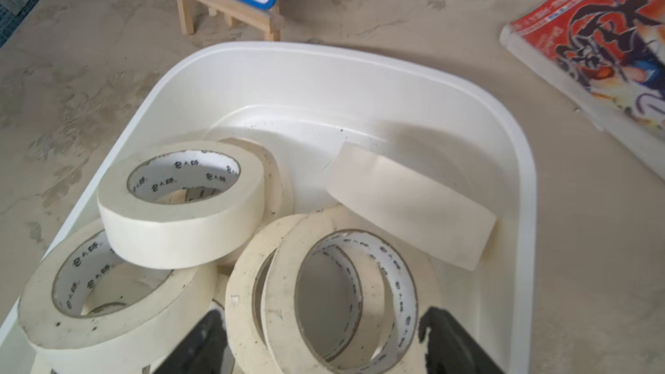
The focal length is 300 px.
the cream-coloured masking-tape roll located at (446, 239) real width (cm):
4
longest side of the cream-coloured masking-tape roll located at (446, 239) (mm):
114
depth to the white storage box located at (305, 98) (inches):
13
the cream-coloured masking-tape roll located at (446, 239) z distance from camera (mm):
199
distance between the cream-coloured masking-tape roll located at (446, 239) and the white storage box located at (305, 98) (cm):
20
